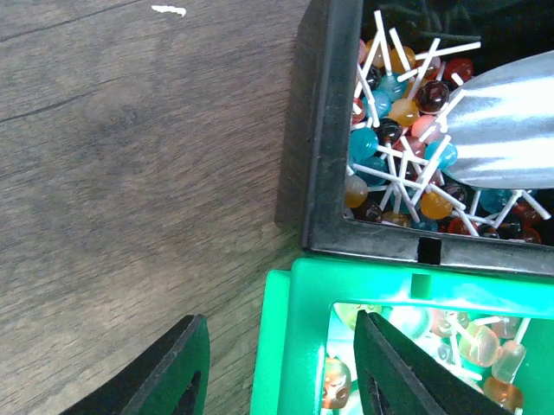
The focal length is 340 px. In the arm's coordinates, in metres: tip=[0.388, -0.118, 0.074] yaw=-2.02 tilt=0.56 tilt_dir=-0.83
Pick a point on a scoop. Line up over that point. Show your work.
Scoop: pixel (500, 125)
Going straight down, the gripper lands at: (282, 333)
Offset right in the image ≈ 0.112 m
Offset up in the image ≈ 0.077 m
Image right, in the arm's axes = (cos(yaw), sin(yaw)) = (cos(-2.02), sin(-2.02)) = (-0.434, -0.901)
Image up, in the arm's axes = (-sin(yaw), cos(yaw)) = (0.901, -0.434)
Move = offset right × image right + offset up × image up = 0.112 × (-0.434, -0.901) + 0.077 × (0.901, -0.434) = (0.021, -0.134) m
New position = tip + move = (0.388, -0.118) + (0.021, -0.134) = (0.409, -0.252) m
Length of the move = √(0.021² + (-0.134)²) = 0.136 m
Lined up already (within 0.02 m)? 0.136 ≥ 0.02, so no
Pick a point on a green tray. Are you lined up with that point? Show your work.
Green tray: pixel (303, 293)
Going straight down, the gripper lands at: (282, 333)
Offset right in the image ≈ 0.002 m
Offset up in the image ≈ 0.013 m
Image right, in the arm's axes = (cos(yaw), sin(yaw)) = (cos(-2.02), sin(-2.02)) = (-0.434, -0.901)
Image up, in the arm's axes = (-sin(yaw), cos(yaw)) = (0.901, -0.434)
Move = offset right × image right + offset up × image up = 0.002 × (-0.434, -0.901) + 0.013 × (0.901, -0.434) = (0.011, -0.007) m
New position = tip + move = (0.388, -0.118) + (0.011, -0.007) = (0.399, -0.125) m
Length of the move = √(0.011² + (-0.007)²) = 0.013 m
Lined up (within 0.02 m)? 0.013 < 0.02, so yes
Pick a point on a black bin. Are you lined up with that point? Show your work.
Black bin: pixel (514, 29)
Going straight down, the gripper lands at: (282, 333)
Offset right in the image ≈ 0.136 m
Offset up in the image ≈ 0.134 m
Image right, in the arm's axes = (cos(yaw), sin(yaw)) = (cos(-2.02), sin(-2.02)) = (-0.434, -0.901)
Image up, in the arm's axes = (-sin(yaw), cos(yaw)) = (0.901, -0.434)
Move = offset right × image right + offset up × image up = 0.136 × (-0.434, -0.901) + 0.134 × (0.901, -0.434) = (0.062, -0.181) m
New position = tip + move = (0.388, -0.118) + (0.062, -0.181) = (0.450, -0.299) m
Length of the move = √(0.062² + (-0.181)²) = 0.191 m
Lined up (within 0.02 m)? 0.191 ≥ 0.02, so no
